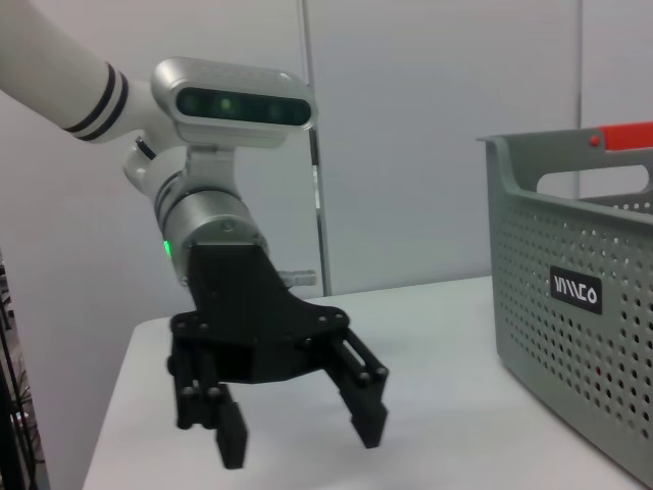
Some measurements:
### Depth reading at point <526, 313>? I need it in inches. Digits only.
18.3

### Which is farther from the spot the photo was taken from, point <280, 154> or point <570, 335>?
point <280, 154>

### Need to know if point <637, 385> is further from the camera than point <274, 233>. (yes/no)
no

